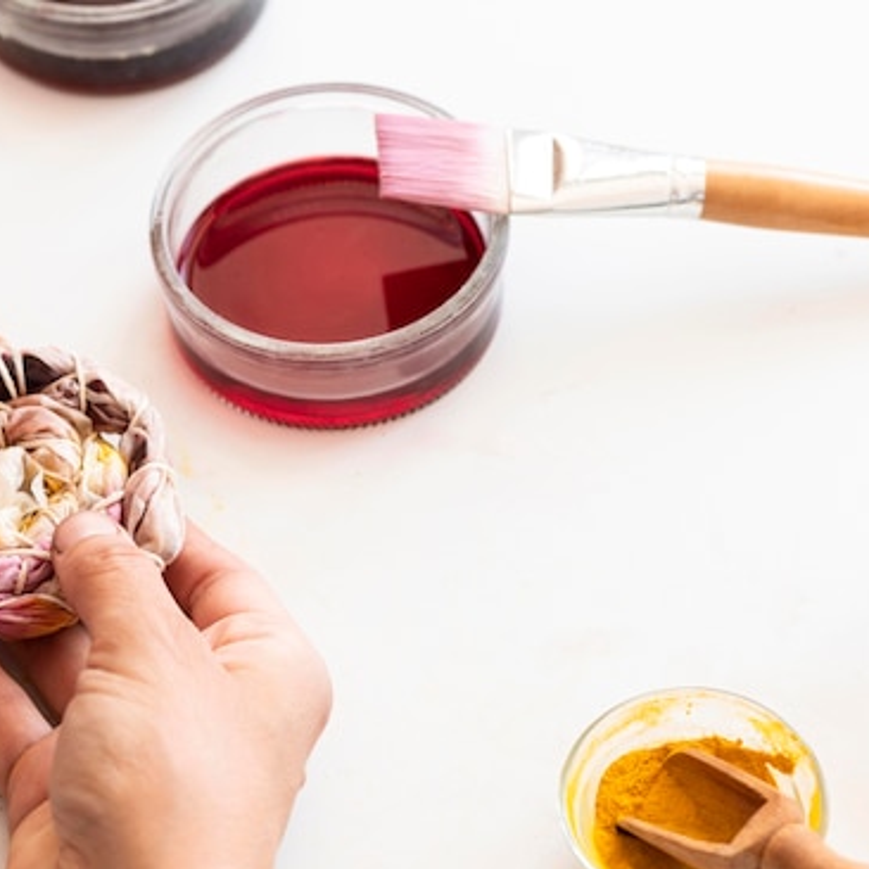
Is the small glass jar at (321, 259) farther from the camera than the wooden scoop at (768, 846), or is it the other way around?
the small glass jar
